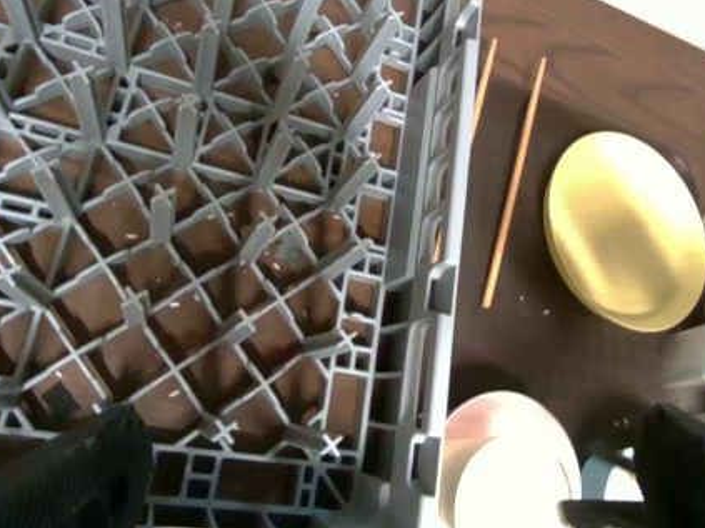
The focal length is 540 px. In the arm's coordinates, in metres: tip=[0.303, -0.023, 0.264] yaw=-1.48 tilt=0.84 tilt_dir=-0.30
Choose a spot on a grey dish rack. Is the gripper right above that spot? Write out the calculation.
Grey dish rack: pixel (160, 119)
Spot straight below the gripper: (212, 417)
Offset right in the image ≈ -0.051 m
Offset up in the image ≈ 0.184 m
Image right, in the arm's axes = (cos(yaw), sin(yaw)) = (cos(-1.48), sin(-1.48)) = (0.091, -0.996)
Image up, in the arm's axes = (-sin(yaw), cos(yaw)) = (0.996, 0.091)
Move = offset right · image right + offset up · image up = -0.051 · (0.091, -0.996) + 0.184 · (0.996, 0.091) = (0.179, 0.068) m
New position = tip + move = (0.303, -0.023) + (0.179, 0.068) = (0.482, 0.045) m
Length of the move = √(0.179² + 0.068²) = 0.191 m
Lined up (within 0.02 m)? 0.191 ≥ 0.02, so no
